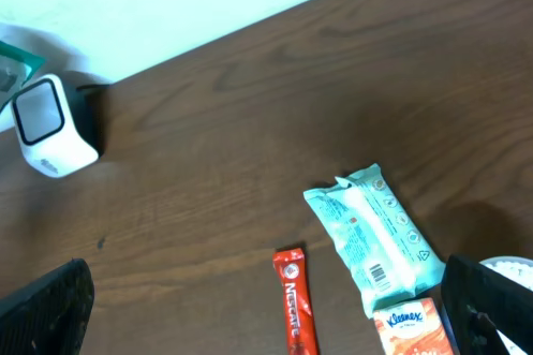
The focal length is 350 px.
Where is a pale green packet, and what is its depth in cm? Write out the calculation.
Location: (394, 263)
Edge pixels: (339, 254), (409, 218)
Size in the image = √((409 − 339)² + (254 − 218)²) = 79 px
True size ≈ 7.4 cm
Depth = focal length × true size ÷ size in the image = 350 × 7.4 ÷ 79 = 32.8 cm
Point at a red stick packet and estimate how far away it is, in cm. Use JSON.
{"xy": [289, 259], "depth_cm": 36.5}
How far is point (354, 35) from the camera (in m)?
0.466
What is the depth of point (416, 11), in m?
0.452
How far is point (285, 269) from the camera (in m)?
0.362
